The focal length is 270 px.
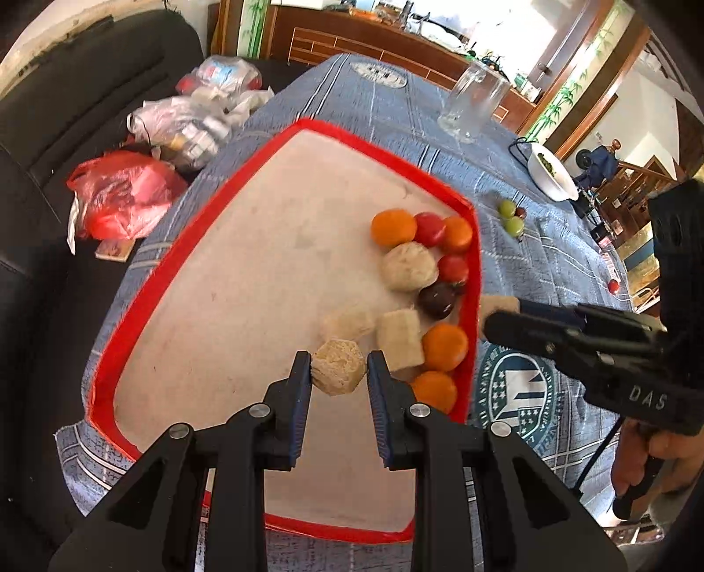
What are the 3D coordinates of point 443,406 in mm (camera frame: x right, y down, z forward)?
(64, 72, 147)

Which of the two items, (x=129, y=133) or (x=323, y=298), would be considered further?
(x=129, y=133)

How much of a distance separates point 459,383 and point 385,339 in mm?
63

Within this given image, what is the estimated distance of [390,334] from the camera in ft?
0.537

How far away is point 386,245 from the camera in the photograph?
204 millimetres

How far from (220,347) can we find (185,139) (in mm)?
635

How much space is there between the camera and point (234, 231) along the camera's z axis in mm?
183

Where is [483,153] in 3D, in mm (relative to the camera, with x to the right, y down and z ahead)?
(260, -244, 393)

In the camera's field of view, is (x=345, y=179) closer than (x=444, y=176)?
Yes

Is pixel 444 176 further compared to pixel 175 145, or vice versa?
pixel 175 145

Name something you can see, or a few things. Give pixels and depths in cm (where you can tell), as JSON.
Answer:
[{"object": "glass jug", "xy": [473, 106]}, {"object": "red-rimmed tray", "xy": [308, 128], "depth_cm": 23.4}, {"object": "beige fruit chunk", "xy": [339, 368], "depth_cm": 10.8}, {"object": "red tomato", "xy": [613, 287]}]

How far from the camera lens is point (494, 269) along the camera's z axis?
25.6 cm

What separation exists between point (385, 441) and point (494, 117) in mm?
1319

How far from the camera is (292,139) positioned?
0.754ft

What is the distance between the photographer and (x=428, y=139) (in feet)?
1.140

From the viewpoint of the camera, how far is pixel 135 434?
104mm

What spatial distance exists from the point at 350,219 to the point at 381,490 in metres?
0.205

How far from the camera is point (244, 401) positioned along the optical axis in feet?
0.458
